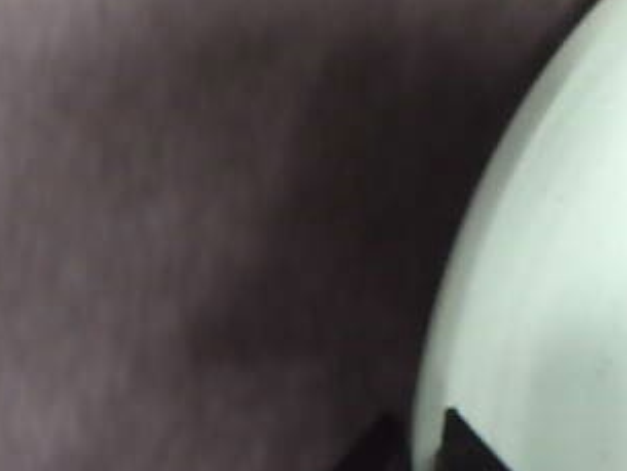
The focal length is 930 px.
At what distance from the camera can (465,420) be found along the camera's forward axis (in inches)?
4.95

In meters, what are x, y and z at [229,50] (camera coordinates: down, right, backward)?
(-0.025, -0.011, -0.128)

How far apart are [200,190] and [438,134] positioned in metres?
0.036

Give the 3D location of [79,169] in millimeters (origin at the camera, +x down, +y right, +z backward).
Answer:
(-8, -30, -123)

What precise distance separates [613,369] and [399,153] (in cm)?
4.6

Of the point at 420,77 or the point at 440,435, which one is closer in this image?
the point at 440,435

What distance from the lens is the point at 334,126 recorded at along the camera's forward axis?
0.132 meters

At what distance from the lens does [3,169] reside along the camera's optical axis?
0.121m

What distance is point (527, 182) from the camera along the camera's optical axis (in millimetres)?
127

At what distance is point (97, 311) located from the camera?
0.125 meters

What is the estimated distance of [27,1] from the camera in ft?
0.395

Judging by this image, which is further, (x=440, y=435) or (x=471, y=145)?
(x=471, y=145)

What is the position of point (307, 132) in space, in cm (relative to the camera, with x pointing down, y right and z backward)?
(-1.4, -0.1, -13.1)

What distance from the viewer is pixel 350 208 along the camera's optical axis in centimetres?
13.3

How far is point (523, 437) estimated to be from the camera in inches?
5.17

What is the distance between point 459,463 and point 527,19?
0.070 m

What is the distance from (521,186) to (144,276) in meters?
0.052

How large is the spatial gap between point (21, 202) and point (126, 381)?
2.7 centimetres

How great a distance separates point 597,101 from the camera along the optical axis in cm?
13.1
